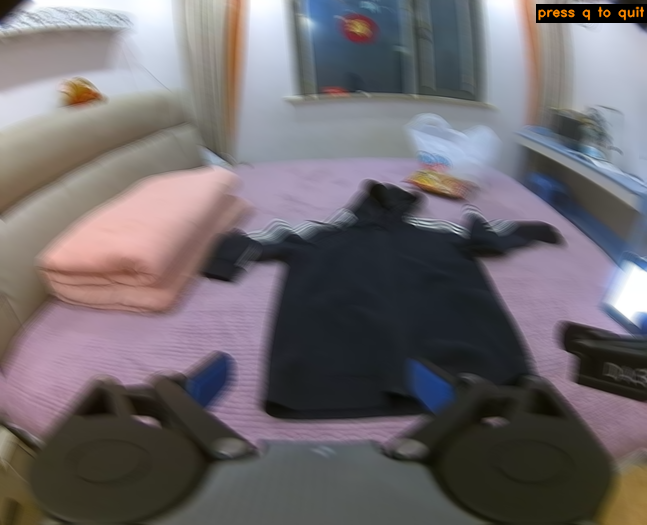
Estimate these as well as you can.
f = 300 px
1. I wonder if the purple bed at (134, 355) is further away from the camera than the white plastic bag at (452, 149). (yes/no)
no
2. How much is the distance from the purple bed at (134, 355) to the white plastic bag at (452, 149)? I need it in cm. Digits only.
150.5
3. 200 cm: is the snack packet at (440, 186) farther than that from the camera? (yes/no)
no
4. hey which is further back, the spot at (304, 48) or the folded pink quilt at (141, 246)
spot at (304, 48)
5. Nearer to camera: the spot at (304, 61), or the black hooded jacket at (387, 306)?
black hooded jacket at (387, 306)
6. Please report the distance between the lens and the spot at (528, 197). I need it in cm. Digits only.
116.7
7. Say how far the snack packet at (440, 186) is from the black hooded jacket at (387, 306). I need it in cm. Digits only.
74.7
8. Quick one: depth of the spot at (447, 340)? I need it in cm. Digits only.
49.2
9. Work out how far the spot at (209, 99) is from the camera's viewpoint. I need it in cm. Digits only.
188.6
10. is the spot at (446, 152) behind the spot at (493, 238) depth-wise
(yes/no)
yes
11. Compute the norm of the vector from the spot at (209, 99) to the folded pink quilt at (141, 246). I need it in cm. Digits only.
189.5
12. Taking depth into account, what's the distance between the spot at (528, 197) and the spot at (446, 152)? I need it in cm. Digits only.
46.1
